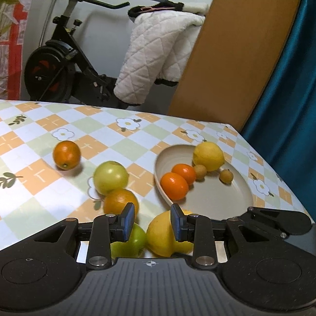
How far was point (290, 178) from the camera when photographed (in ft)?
1.725

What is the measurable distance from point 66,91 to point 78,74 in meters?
0.141

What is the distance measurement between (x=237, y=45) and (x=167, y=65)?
13.39 inches

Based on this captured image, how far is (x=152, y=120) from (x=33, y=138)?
29.4 centimetres

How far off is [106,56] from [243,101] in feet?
3.309

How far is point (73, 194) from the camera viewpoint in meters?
0.221

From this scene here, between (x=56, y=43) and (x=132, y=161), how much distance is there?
106.3 cm

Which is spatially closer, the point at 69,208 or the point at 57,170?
the point at 69,208

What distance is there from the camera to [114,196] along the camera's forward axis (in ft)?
0.654

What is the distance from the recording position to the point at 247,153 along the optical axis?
517mm

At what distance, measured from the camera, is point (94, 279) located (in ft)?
0.157

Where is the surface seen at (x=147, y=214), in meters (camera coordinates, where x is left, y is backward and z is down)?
(0.013, -0.239, 0.077)

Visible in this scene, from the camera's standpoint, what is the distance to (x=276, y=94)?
0.559 meters

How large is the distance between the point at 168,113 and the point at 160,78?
0.212m

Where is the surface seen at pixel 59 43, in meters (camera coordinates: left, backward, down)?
(0.596, -0.835, -0.720)

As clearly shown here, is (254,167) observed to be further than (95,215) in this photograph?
Yes

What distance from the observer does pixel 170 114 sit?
28.45 inches

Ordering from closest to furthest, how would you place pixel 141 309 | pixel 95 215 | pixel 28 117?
1. pixel 141 309
2. pixel 95 215
3. pixel 28 117

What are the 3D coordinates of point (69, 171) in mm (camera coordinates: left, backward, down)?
(131, -248, 19)

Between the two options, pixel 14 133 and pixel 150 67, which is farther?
pixel 150 67

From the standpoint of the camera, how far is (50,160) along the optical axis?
25.1cm

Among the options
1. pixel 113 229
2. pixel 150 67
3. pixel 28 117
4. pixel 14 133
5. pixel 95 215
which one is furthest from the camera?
pixel 150 67

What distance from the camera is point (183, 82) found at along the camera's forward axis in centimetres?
63.4
